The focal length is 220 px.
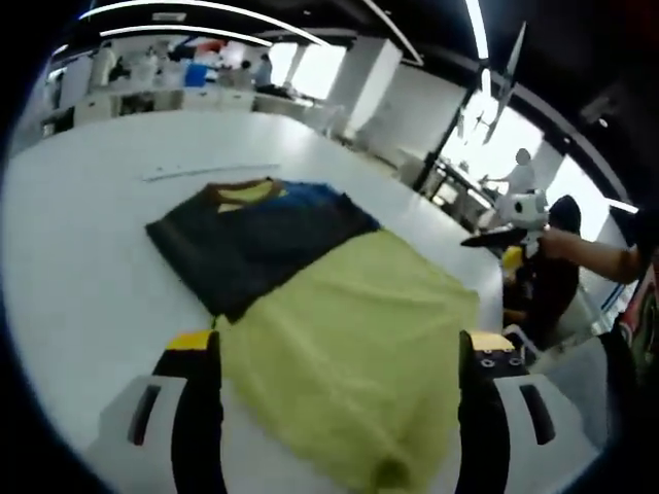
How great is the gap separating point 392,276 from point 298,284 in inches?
5.44

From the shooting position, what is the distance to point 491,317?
31.0 centimetres

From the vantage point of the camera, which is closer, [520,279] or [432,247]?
[432,247]

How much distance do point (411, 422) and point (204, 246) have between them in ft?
0.856

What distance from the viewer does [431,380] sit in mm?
180

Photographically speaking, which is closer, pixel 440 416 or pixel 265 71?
pixel 440 416

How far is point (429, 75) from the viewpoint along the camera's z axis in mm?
3331

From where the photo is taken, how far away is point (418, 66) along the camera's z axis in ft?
11.107

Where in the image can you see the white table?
(73, 278)

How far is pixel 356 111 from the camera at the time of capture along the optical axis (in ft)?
12.135

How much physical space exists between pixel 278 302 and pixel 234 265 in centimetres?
5.7

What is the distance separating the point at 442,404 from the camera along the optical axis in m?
0.158

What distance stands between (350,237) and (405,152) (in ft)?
6.919

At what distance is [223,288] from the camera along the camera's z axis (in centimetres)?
16.6

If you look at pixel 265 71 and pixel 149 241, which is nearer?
pixel 149 241

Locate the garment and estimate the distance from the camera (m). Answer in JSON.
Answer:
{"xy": [341, 310], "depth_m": 0.215}

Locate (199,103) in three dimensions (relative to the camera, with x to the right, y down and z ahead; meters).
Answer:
(-1.299, -1.295, 1.426)

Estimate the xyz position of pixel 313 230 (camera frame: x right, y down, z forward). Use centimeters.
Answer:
(-3.4, -1.7, 29.7)

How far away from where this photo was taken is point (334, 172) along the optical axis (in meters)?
0.536
